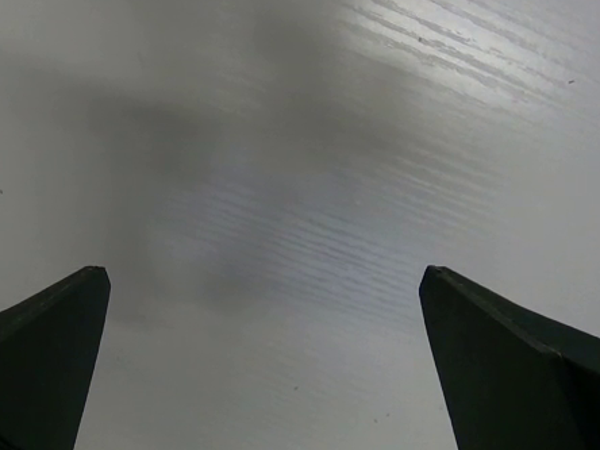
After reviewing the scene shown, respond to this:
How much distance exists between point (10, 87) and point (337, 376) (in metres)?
0.170

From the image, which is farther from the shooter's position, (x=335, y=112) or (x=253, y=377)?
(x=253, y=377)

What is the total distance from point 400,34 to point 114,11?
96 millimetres

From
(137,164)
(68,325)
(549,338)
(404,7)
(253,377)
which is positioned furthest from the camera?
(253,377)

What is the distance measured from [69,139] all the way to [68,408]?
4.16 inches

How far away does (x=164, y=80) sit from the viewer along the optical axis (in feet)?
0.591

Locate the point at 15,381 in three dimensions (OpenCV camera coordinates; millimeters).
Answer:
(-51, 28, 94)

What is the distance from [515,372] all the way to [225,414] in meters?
0.167

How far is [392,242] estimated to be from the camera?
203 mm

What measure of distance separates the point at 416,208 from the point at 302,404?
0.330 feet

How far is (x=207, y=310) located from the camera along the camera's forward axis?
0.216 m

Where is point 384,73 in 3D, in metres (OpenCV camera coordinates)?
(0.028, -0.051, 0.178)

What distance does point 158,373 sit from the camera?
229mm

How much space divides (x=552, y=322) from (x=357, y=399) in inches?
5.55

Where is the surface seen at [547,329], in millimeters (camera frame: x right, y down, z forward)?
(45, 19, 99)

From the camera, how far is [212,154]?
19.0cm

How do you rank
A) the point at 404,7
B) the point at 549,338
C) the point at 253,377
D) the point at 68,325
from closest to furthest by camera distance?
the point at 549,338 → the point at 68,325 → the point at 404,7 → the point at 253,377

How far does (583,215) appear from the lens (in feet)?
0.646

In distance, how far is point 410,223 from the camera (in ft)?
0.654

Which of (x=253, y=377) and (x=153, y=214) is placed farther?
(x=253, y=377)

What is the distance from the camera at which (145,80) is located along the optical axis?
0.180 metres

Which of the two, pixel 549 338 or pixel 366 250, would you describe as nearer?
pixel 549 338

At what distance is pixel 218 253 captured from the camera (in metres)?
0.205
